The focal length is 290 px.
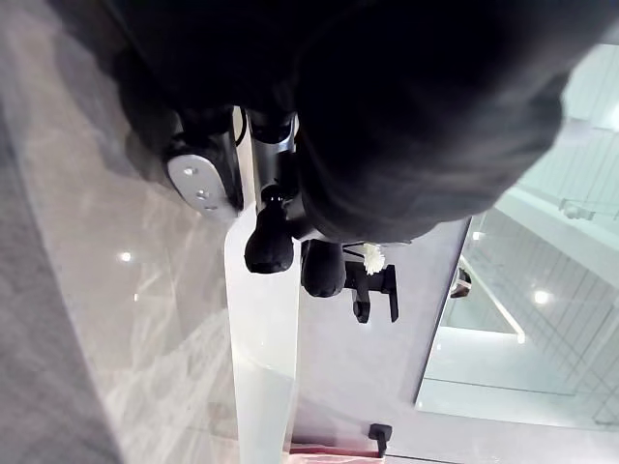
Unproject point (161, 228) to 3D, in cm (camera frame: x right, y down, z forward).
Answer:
(-6.1, -0.5, 11.3)

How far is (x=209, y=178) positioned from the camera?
10.2 cm

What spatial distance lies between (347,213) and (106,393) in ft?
0.315

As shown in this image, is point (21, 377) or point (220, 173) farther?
point (220, 173)

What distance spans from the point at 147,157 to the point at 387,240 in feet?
0.274

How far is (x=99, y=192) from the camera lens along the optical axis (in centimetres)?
8.4

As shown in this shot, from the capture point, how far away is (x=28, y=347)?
7.0 cm

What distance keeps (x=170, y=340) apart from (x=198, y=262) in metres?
0.036

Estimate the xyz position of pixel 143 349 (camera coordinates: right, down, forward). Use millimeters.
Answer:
(-65, 41, 110)

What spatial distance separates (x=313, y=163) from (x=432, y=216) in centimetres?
3.1

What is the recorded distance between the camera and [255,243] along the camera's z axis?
110 mm

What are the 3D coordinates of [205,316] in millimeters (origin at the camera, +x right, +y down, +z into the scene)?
(-60, 41, 158)

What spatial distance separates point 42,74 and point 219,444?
0.226m

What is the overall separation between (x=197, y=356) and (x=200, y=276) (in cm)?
4.5

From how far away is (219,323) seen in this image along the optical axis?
17.5 centimetres

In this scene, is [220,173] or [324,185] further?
[220,173]

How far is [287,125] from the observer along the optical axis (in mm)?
102

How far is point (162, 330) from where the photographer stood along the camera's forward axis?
119 millimetres

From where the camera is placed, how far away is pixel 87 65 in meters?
0.073

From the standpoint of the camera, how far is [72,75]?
0.230ft

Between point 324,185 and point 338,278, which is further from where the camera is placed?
point 338,278
